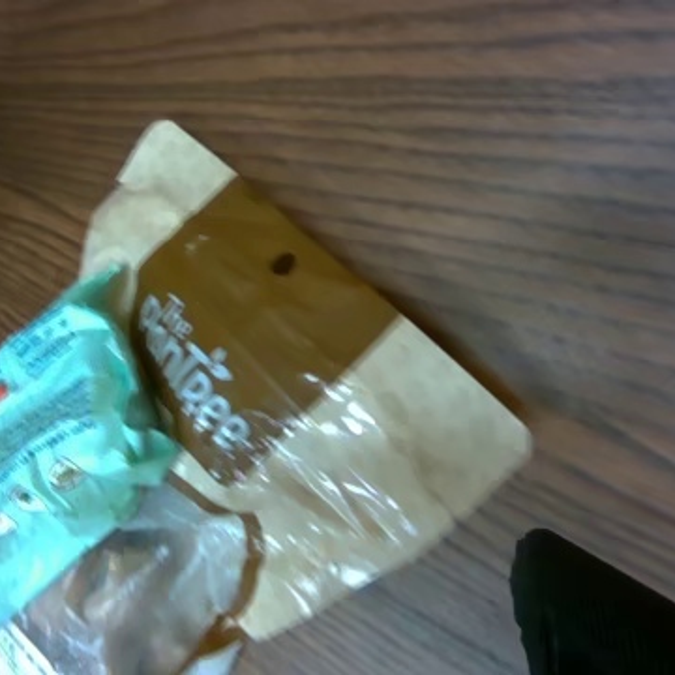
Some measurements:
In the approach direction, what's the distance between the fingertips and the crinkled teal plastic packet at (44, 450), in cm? Something like 6.2 cm.
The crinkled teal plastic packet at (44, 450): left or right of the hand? I'm going with left.
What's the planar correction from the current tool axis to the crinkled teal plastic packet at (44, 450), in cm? Go 5.6 cm left and 2.4 cm down.
